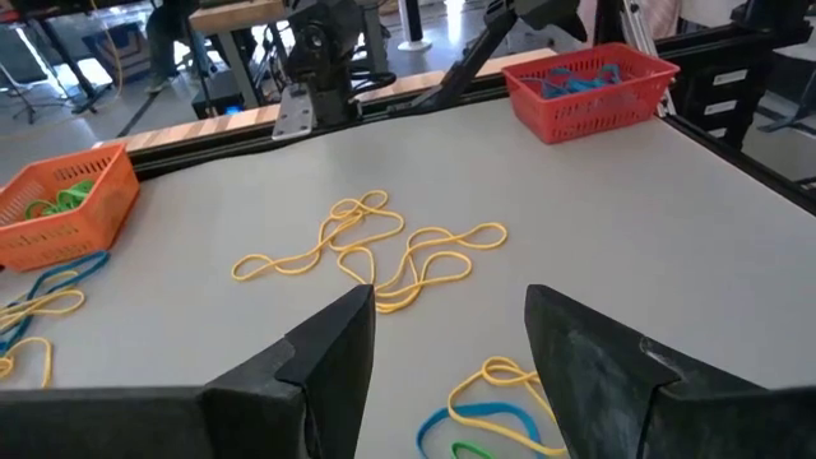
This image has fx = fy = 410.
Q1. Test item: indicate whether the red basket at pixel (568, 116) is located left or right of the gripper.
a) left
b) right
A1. b) right

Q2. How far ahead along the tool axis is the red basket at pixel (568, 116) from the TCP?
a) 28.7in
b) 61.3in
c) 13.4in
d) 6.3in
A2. c) 13.4in

